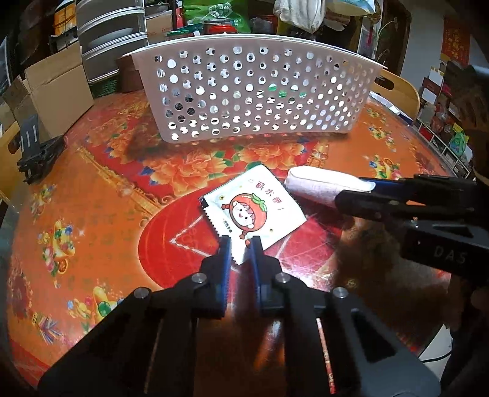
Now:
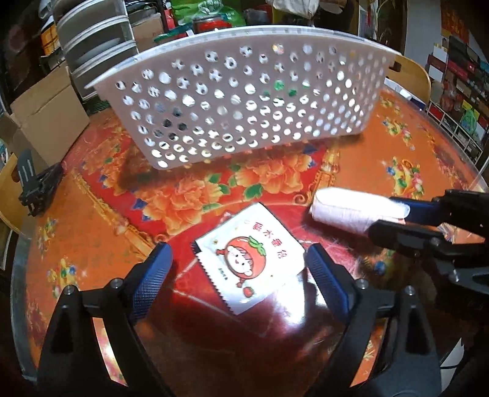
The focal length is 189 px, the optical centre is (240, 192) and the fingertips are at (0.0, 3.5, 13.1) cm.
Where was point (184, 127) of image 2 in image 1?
[203, 104]
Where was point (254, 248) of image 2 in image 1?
[256, 204]
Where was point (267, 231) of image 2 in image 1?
[268, 190]
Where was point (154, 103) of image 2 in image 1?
[182, 79]
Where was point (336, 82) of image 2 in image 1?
[330, 85]
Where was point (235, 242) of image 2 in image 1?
[240, 198]
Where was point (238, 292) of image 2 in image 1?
[240, 243]
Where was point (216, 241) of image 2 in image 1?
[222, 196]
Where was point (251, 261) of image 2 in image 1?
[253, 216]
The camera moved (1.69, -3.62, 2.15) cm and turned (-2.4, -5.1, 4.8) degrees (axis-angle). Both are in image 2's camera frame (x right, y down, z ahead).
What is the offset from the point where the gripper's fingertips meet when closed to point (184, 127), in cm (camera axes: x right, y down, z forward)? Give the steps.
Match in image 1: (203, 104)
Lens distortion: too large to triangulate
Depth by eye ≈ 14.7 cm
Right of the camera ≈ -4.7 cm
Down from the camera ≈ -5.5 cm
From the fingertips = (right, down, depth) - fingertips = (-4.7, -5.5, 14.7) - (0.0, 3.5, 13.1) = (-4.7, -9.0, 1.6) cm
Between the fingers? no
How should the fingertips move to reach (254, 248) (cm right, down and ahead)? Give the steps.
Match in image 1: (256, 204)
Lens distortion: small
Without the rotation = (256, 204) rotated by (2.4, 5.1, -4.8) degrees = (274, 194)
Parallax in y = 194 - 248 = -54 px
Pixels from centre = 194 - 192 = 2 px
Depth = (focal length · move down - pixels from centre · move ahead) / parallax = (189 · (-3.62) - 2 · 2.15) / (-54) = (-684.18 - 4.3) / (-54) = -688.48 / (-54) = 12.7 cm
Right of the camera = (x - centre x) · depth / focal length = (254 - 240) · 12.7 / 189 = 0.9 cm
Down from the camera = (y - centre y) · depth / focal length = (248 - 192) · 12.7 / 189 = 3.8 cm
From the fingertips = (right, down, depth) - fingertips = (0.9, 3.8, 12.7) - (0.0, 3.5, 13.1) = (0.9, 0.3, -0.4) cm
Between the fingers? yes
